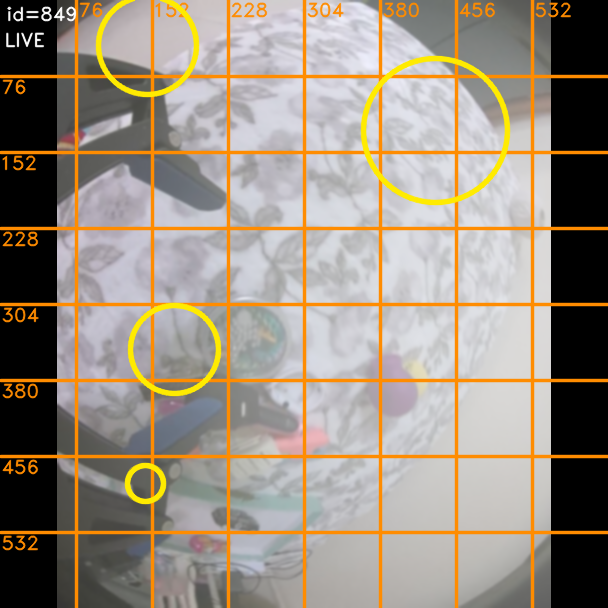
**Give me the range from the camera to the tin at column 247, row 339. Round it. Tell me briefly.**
That's 17 cm.

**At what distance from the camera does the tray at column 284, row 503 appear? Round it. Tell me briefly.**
Roughly 23 cm from the viewpoint.

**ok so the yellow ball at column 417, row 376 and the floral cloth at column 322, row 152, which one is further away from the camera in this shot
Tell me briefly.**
It's the yellow ball.

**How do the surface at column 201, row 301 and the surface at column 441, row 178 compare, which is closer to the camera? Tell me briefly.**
Pretty sure it's the surface at column 201, row 301.

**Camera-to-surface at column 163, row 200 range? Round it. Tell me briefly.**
It's roughly 16 cm from the lens.

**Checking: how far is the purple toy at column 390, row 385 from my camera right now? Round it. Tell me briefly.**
The depth is 21 cm.

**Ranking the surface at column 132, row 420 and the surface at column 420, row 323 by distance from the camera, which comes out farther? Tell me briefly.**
The surface at column 420, row 323.

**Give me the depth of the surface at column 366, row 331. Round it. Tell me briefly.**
Roughly 23 cm from the viewpoint.

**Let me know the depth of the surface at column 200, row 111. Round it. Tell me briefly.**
15 cm from the camera.

